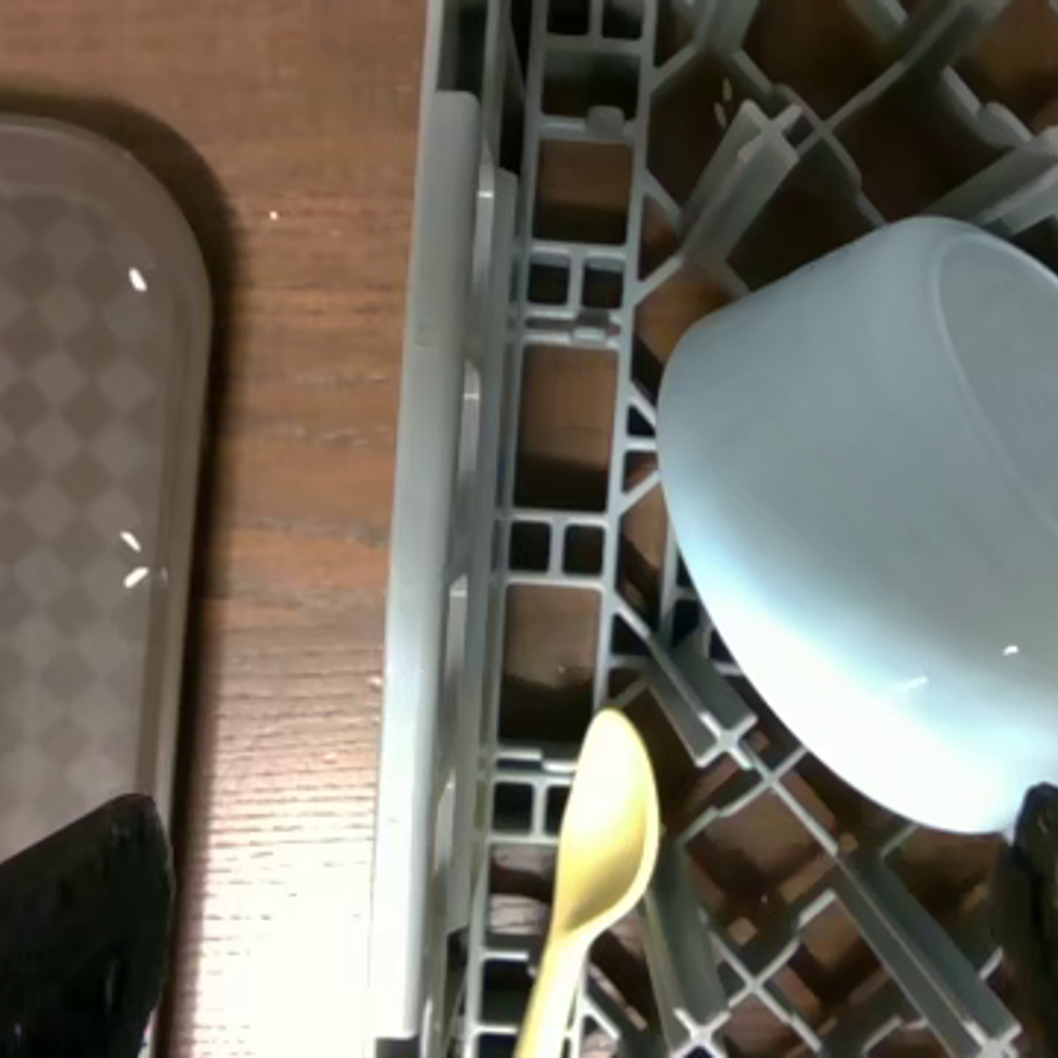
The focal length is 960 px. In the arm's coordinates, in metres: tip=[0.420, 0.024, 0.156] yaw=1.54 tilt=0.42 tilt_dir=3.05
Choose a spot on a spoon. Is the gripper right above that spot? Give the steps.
Spoon: pixel (609, 833)
Going straight down, the gripper lands at: (554, 652)
Error right in the image ≈ 0.013 m
Error up in the image ≈ -0.040 m
Image right, in the arm's axes = (cos(yaw), sin(yaw)) = (cos(1.54), sin(1.54)) = (0.031, 1.000)
Image up, in the arm's axes = (-sin(yaw), cos(yaw)) = (-1.000, 0.031)
Move = error right × image right + error up × image up = 0.013 × (0.031, 1.000) + (-0.040) × (-1.000, 0.031) = (0.040, 0.012) m
New position = tip + move = (0.420, 0.024) + (0.040, 0.012) = (0.460, 0.036) m
Distance to move = √(0.040² + 0.012²) = 0.042 m
Lined up (within 0.02 m)? 0.042 ≥ 0.02, so no
